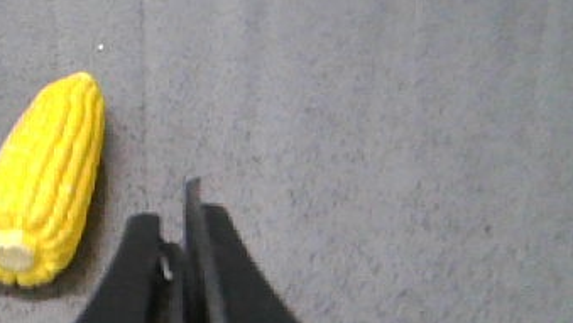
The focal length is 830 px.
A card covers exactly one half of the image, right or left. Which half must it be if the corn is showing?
right

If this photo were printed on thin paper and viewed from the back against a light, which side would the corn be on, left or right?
right

